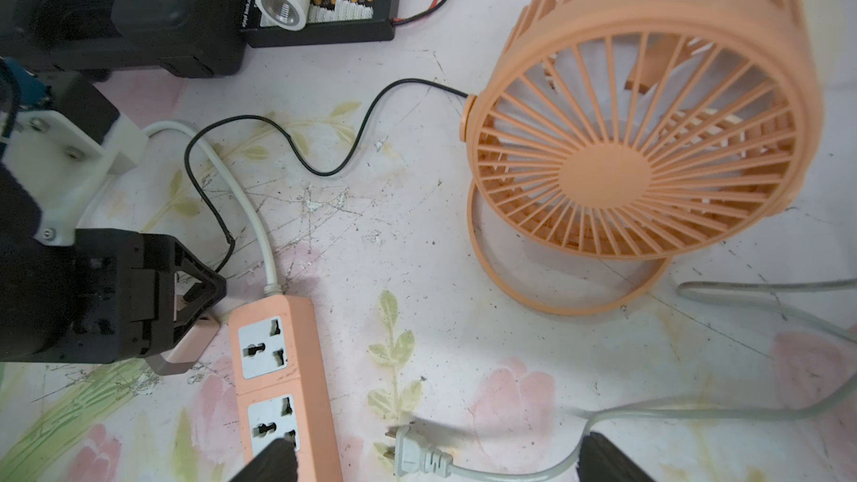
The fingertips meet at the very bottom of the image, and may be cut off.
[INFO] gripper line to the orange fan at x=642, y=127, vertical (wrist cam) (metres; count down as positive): -0.079
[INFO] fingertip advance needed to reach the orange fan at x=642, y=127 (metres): 0.067
